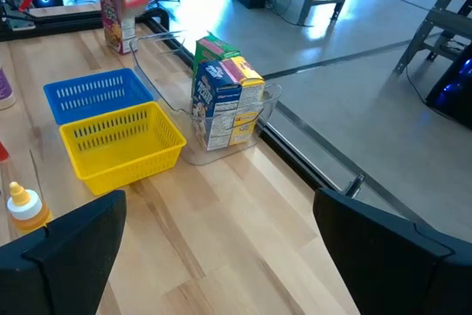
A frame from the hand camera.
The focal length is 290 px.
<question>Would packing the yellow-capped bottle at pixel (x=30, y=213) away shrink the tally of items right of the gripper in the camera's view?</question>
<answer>no</answer>
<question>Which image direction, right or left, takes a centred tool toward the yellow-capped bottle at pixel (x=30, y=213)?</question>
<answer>left</answer>
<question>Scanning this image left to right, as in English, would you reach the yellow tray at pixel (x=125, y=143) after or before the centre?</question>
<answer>before</answer>
